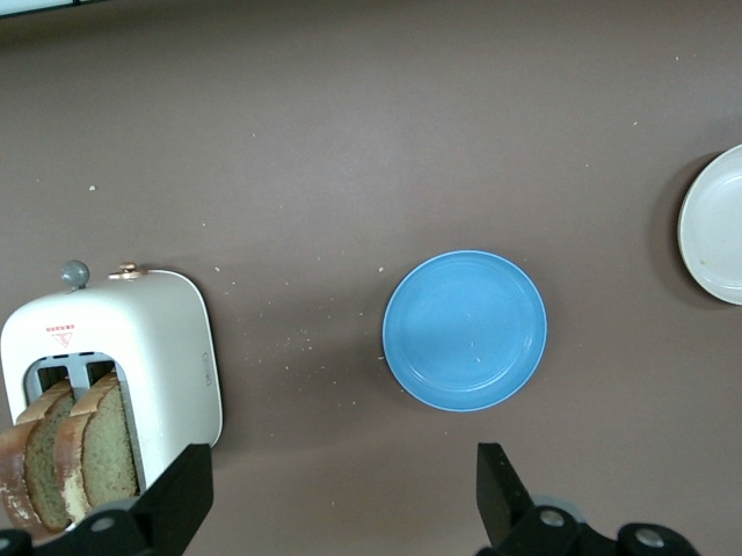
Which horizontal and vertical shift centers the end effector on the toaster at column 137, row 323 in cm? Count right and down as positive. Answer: [-19.7, -0.7]
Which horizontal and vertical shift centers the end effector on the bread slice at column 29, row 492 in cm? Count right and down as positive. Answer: [-24.7, 10.9]
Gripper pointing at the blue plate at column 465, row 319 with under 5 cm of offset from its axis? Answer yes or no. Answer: No.
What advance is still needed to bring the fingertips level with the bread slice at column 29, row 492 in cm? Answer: 15.9
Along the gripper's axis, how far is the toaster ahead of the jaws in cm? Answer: 22.6
